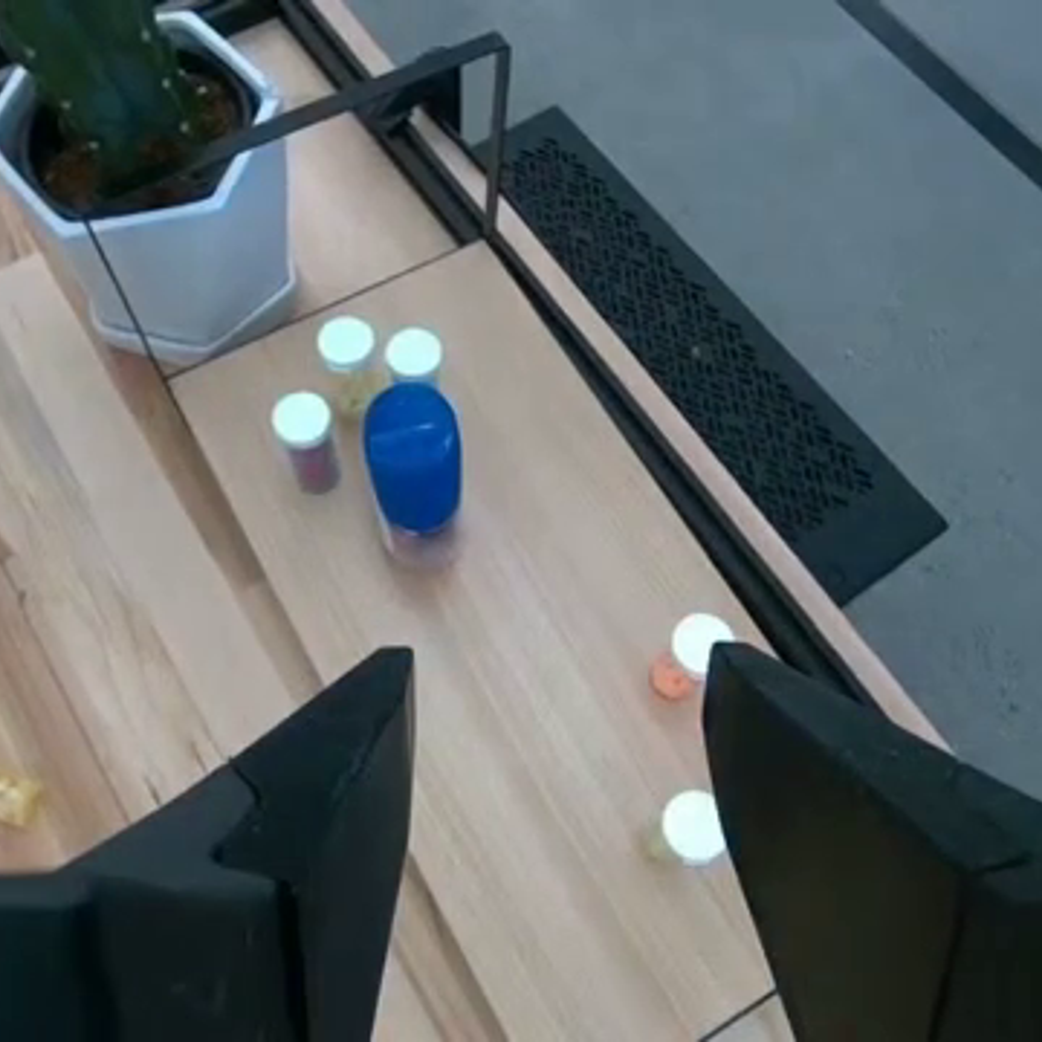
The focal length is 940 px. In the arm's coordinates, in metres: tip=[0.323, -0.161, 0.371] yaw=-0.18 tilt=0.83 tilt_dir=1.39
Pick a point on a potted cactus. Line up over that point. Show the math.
Potted cactus: at (131, 88)
Spot straight below the gripper: (492, 913)
Gap right in the picture ≈ -0.161 m
Gap up in the picture ≈ 0.323 m
Picture right, in the arm's axes = (cos(yaw), sin(yaw)) = (cos(-0.18), sin(-0.18)) = (0.984, -0.179)
Picture up, in the arm's axes = (-sin(yaw), cos(yaw)) = (0.179, 0.984)
Move = gap right * picture right + gap up * picture up = -0.161 * (0.984, -0.179) + 0.323 * (0.179, 0.984) = (-0.101, 0.347) m
Goal = tip + move = (0.323, -0.161) + (-0.101, 0.347) = (0.222, 0.186) m
Length of the move = sqrt((-0.101)^2 + 0.347^2) = 0.361 m
Lined up to begin with (within 0.02 m)? 0.361 >= 0.02, so no
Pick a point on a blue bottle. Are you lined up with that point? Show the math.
Blue bottle: at (409, 432)
Spot straight below the gripper: (492, 913)
Gap right in the picture ≈ -0.037 m
Gap up in the picture ≈ 0.178 m
Picture right, in the arm's axes = (cos(yaw), sin(yaw)) = (cos(-0.18), sin(-0.18)) = (0.984, -0.179)
Picture up, in the arm's axes = (-sin(yaw), cos(yaw)) = (0.179, 0.984)
Move = gap right * picture right + gap up * picture up = -0.037 * (0.984, -0.179) + 0.178 * (0.179, 0.984) = (-0.005, 0.182) m
Goal = tip + move = (0.323, -0.161) + (-0.005, 0.182) = (0.318, 0.021) m
Length of the move = sqrt((-0.005)^2 + 0.182^2) = 0.182 m
Lined up (within 0.02 m)? 0.182 >= 0.02, so no
